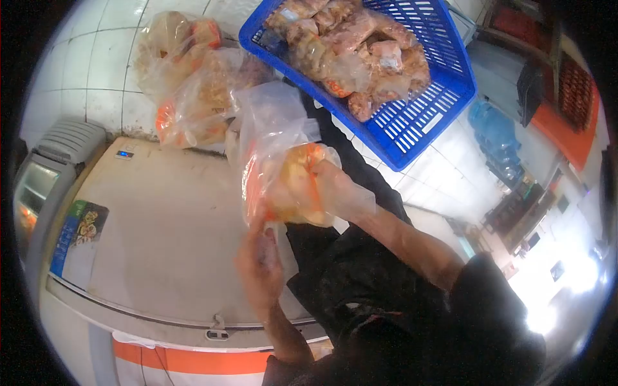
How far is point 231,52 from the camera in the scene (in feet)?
1.498

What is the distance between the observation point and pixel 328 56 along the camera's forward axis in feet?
1.823

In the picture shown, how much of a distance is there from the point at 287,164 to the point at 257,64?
1.516 ft

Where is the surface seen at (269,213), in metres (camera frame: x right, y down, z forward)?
(-0.068, 0.030, 0.292)

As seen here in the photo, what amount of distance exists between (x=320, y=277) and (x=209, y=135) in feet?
2.363

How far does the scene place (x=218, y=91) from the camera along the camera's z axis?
0.501m

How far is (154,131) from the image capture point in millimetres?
689

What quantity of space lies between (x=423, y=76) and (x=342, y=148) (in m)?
0.513

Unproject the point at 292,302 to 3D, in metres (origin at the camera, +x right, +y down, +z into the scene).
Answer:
(-0.068, 0.333, 0.535)

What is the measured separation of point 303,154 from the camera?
353 millimetres

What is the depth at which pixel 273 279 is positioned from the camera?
0.264 metres

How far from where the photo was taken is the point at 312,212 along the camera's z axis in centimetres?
32.0

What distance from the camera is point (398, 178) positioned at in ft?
5.000

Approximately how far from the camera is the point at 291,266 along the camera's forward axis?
1.892ft

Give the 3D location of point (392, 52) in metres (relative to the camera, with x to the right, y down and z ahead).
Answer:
(0.305, -0.559, 0.586)

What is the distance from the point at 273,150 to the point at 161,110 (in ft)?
1.938

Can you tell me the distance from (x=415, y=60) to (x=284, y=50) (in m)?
0.539
